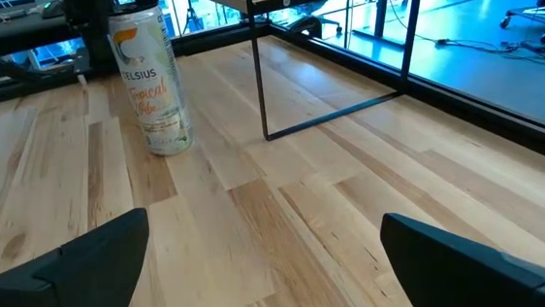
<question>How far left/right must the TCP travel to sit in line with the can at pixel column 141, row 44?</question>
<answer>Should be 0.105 m left.</answer>
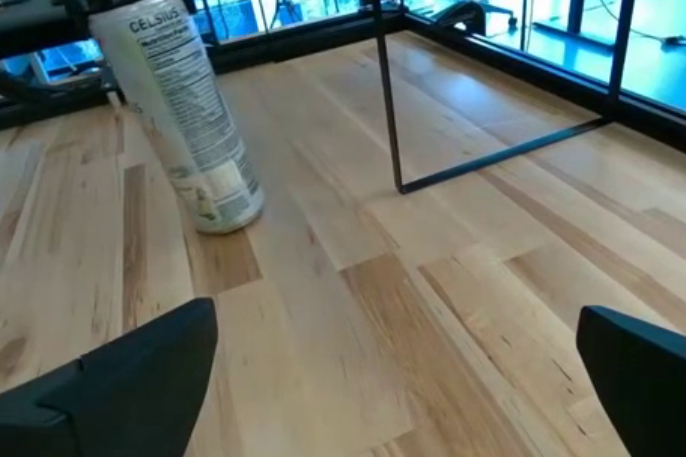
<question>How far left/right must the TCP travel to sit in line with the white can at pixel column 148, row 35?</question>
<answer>Should be 0.134 m left.</answer>
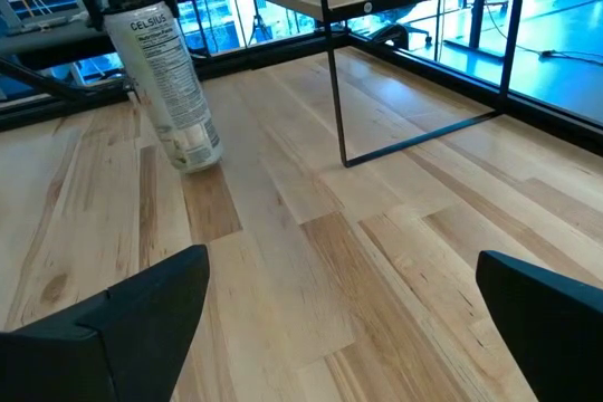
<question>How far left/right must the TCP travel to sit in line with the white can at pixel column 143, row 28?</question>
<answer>Should be 0.152 m left.</answer>
